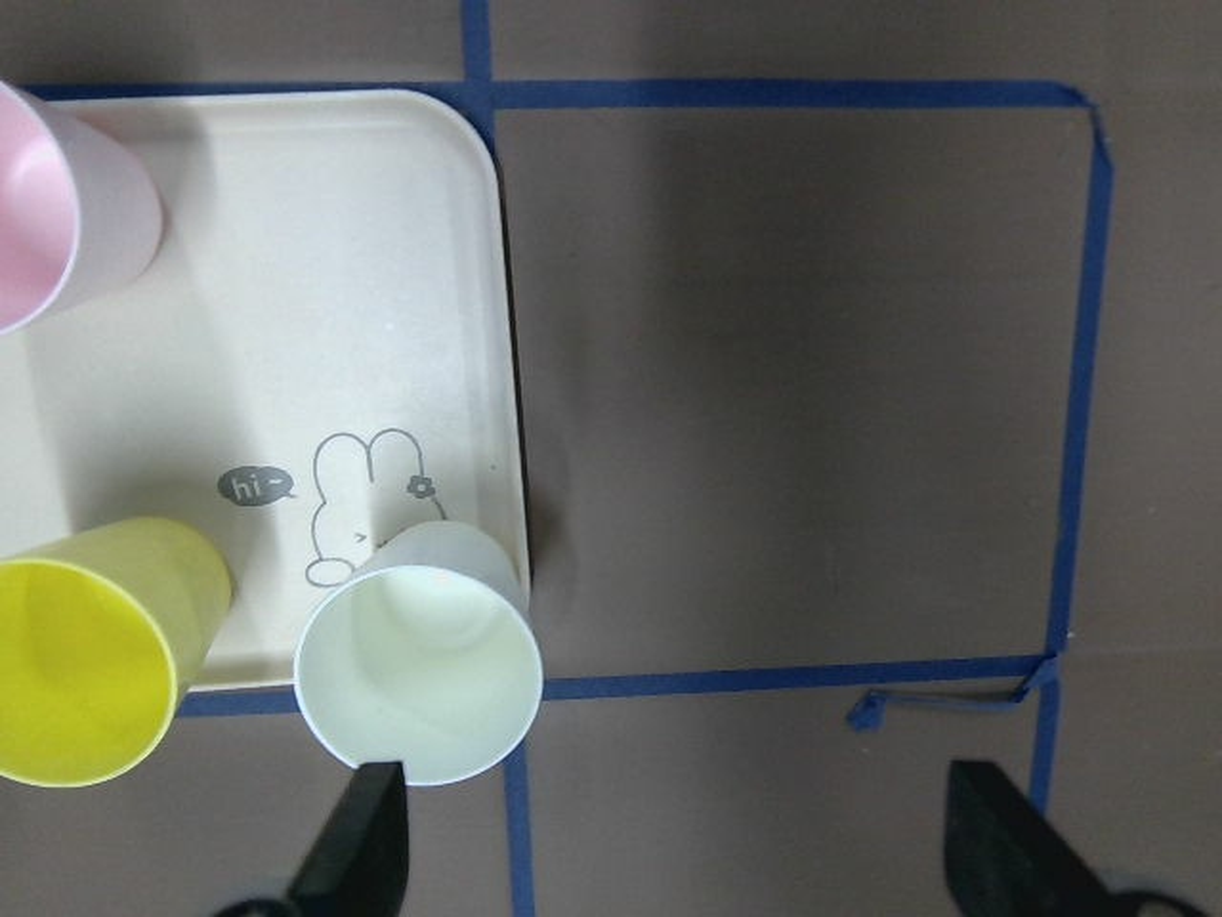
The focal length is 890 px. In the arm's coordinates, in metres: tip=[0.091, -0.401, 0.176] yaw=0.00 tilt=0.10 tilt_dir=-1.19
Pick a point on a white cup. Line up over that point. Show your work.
White cup: at (417, 667)
Spot straight below the gripper: (632, 510)
Error right in the image ≈ -0.082 m
Error up in the image ≈ -0.049 m
Image right, in the arm's axes = (cos(yaw), sin(yaw)) = (cos(0.00), sin(0.00)) = (1.000, 0.000)
Image up, in the arm's axes = (-sin(yaw), cos(yaw)) = (0.000, 1.000)
Move = error right × image right + error up × image up = -0.082 × (1.000, 0.000) + (-0.049) × (0.000, 1.000) = (-0.082, -0.049) m
Target = tip + move = (0.091, -0.401) + (-0.082, -0.049) = (0.009, -0.450) m
Length of the move = √((-0.082)² + (-0.049)²) = 0.096 m
Lined up already (within 0.02 m)? 0.096 ≥ 0.02, so no
